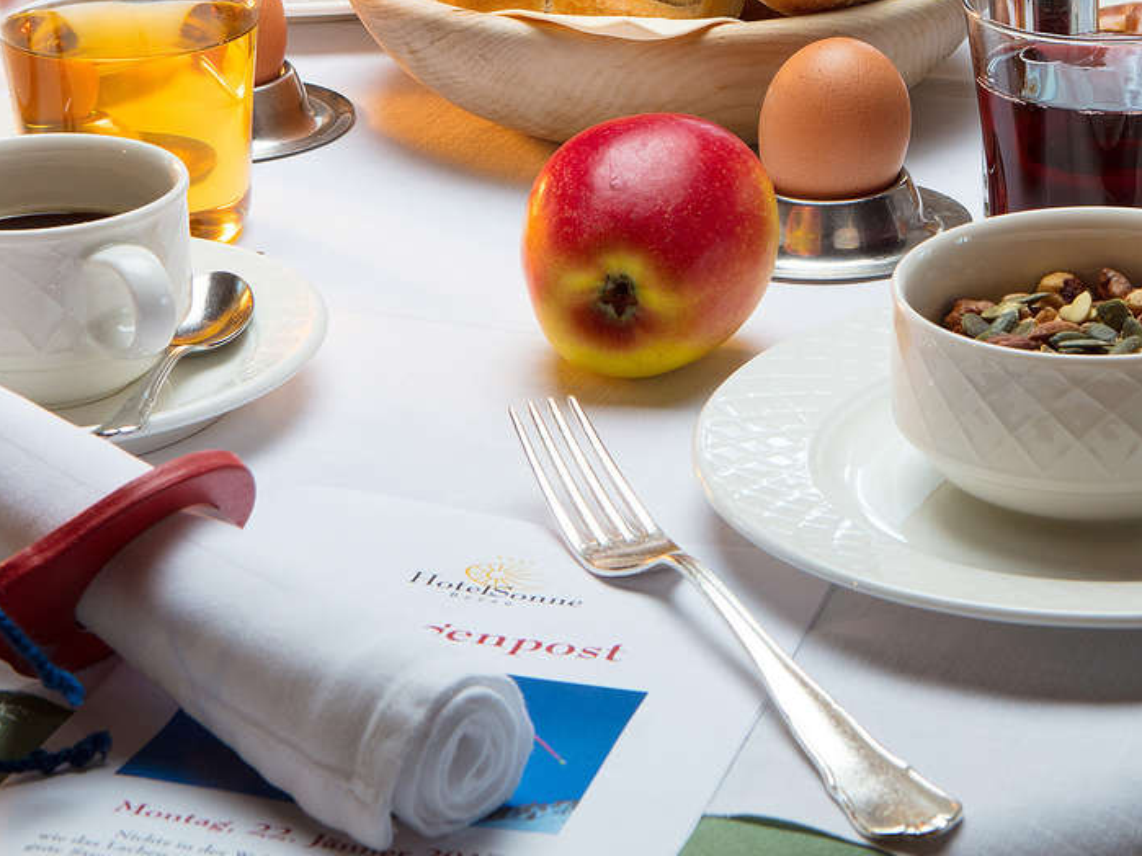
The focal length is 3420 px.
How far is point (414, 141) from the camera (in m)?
1.189
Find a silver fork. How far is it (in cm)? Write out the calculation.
Location: (793, 695)
Opposite edges: (510, 412), (925, 830)
Size in the image = sqrt((925 - 510)^2 + (830 - 412)^2) = 589 px
Physical size ≈ 14.7 cm
Distance = focal length * physical size / size in the image = 3420 * 14.7 / 589 = 85.4 cm
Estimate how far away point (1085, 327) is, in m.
0.901
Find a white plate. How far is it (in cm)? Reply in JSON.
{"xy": [1134, 572], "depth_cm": 87.3}
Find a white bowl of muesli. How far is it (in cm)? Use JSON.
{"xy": [1095, 358], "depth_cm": 85.9}
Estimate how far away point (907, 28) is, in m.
1.159
